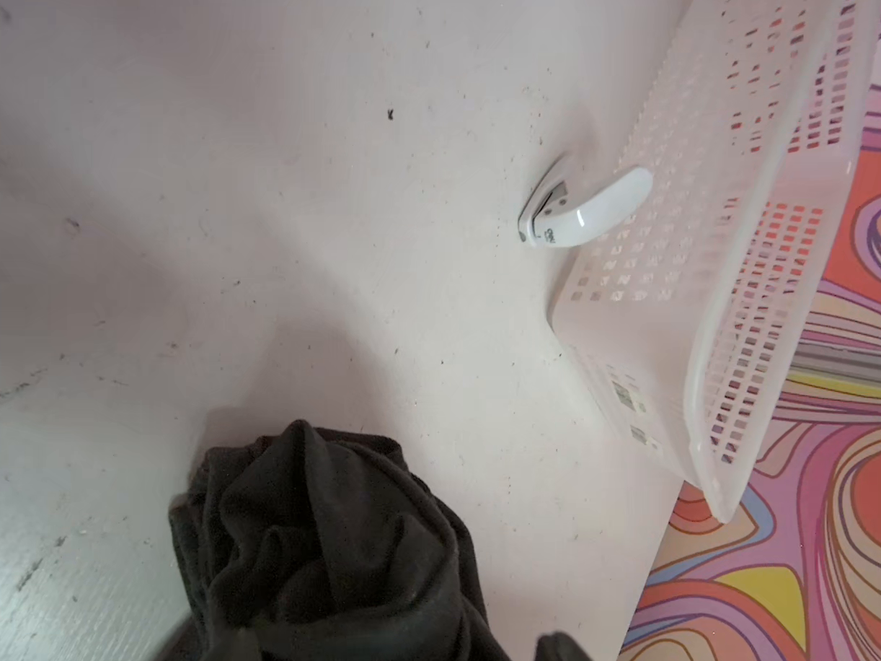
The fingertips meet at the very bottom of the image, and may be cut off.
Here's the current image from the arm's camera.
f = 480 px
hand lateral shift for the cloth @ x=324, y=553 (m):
left: 0.020
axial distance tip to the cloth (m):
0.040
